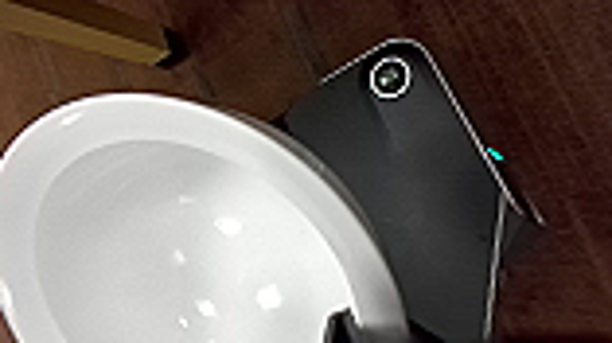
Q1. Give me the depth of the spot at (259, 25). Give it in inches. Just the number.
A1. 33.9

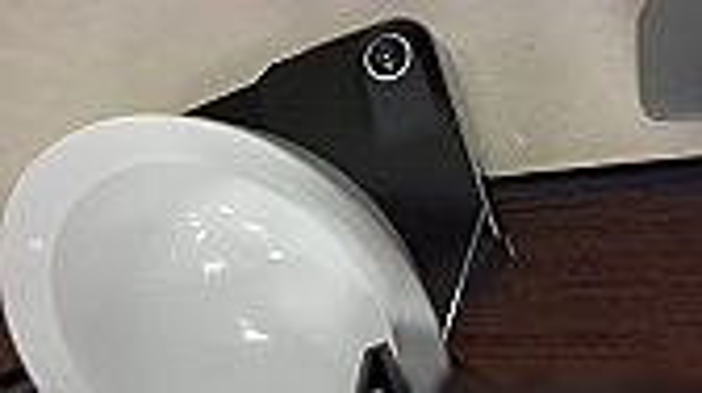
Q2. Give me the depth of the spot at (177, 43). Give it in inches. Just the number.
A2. 34.4

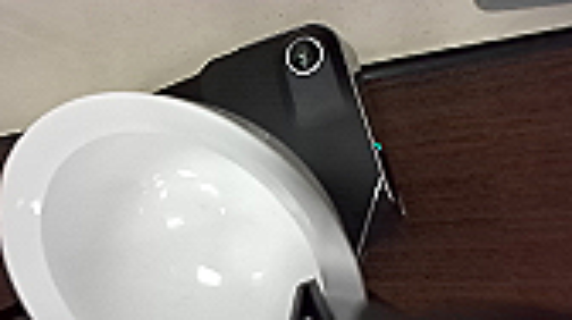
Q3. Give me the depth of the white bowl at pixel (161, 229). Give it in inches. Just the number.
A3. 7.0

